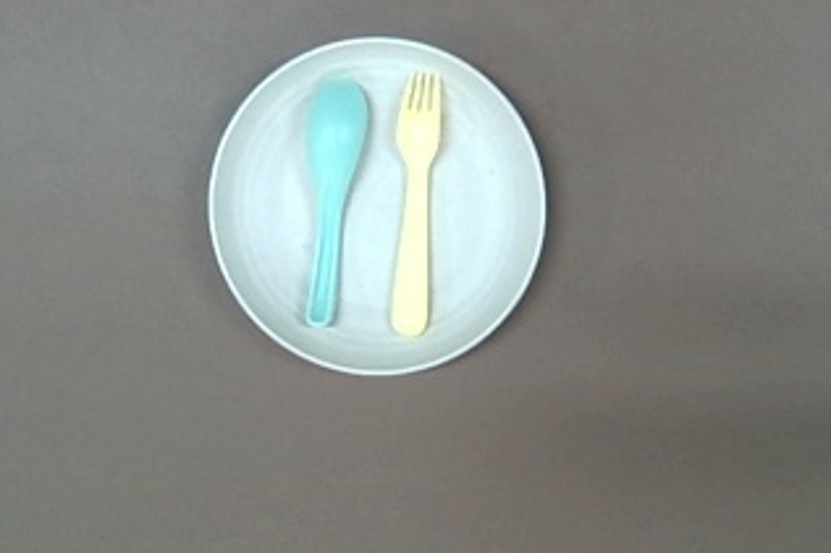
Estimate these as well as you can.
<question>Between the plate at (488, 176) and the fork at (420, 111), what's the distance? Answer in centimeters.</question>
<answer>~5.7 cm</answer>
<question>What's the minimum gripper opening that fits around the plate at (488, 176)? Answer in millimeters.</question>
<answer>Close to 200 mm.</answer>
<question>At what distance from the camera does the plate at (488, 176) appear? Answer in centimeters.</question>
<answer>Close to 61.9 cm.</answer>
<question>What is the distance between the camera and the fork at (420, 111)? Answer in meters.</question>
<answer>Close to 0.606 m.</answer>
